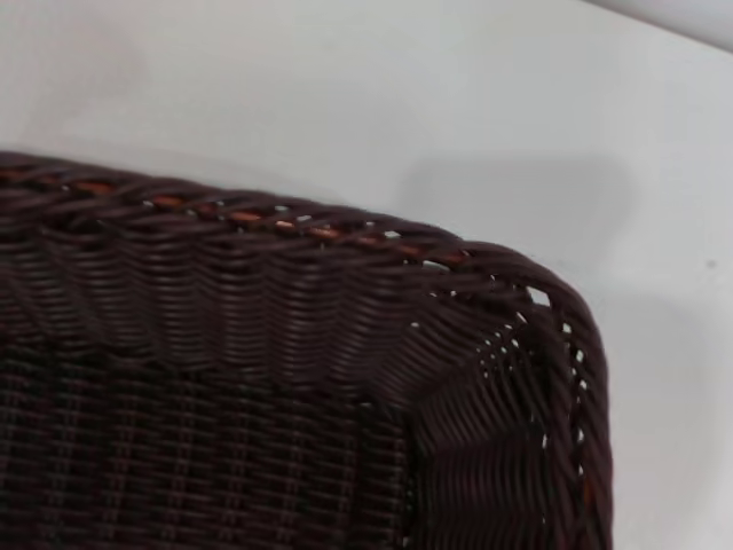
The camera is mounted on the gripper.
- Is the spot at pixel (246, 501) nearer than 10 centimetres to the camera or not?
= no
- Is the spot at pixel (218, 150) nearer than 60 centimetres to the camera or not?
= yes
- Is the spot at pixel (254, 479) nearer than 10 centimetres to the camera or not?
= no
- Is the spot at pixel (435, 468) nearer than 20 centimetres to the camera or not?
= no
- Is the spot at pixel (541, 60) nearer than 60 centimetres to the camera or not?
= yes
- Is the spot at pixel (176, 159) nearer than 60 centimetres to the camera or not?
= yes
